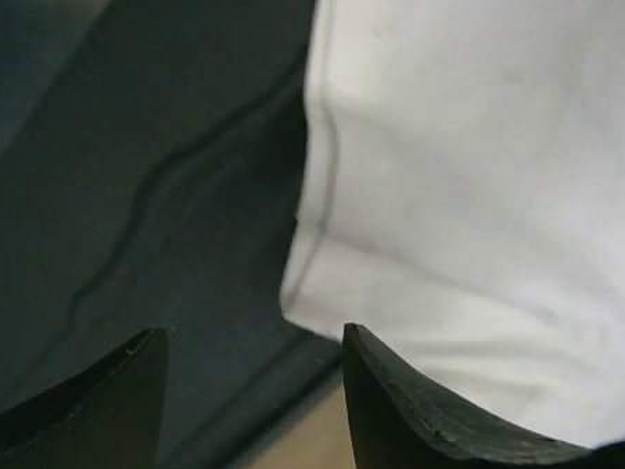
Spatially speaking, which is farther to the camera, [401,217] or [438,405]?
[401,217]

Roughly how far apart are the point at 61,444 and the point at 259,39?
0.138 meters

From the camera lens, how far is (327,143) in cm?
17.9

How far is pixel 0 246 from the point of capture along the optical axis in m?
0.196

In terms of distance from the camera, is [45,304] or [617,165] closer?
[617,165]

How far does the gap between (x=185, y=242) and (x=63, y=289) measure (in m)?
0.052

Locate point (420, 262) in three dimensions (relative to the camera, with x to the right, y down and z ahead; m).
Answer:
(0.036, 0.010, 0.187)

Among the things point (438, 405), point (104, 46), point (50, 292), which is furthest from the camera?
point (50, 292)

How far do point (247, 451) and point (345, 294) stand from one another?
79 millimetres

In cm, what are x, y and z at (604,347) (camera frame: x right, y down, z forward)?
(10.0, 3.9, 19.2)

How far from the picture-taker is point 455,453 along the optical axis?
2.53 inches

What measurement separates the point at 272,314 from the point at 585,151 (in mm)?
115

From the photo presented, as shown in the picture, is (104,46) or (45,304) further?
(45,304)

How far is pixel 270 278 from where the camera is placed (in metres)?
0.194

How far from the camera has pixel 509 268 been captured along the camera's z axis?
0.187 m

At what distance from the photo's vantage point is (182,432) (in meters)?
0.212

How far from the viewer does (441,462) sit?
2.43 inches

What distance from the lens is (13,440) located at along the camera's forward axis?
7.0cm

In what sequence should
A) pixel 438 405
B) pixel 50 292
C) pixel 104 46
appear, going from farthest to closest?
pixel 50 292 > pixel 104 46 > pixel 438 405

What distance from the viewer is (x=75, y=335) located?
7.99 inches

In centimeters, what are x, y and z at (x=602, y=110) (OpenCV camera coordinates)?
(8.8, -3.8, 17.5)

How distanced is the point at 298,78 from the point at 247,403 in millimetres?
120

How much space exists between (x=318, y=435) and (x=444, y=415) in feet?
0.444
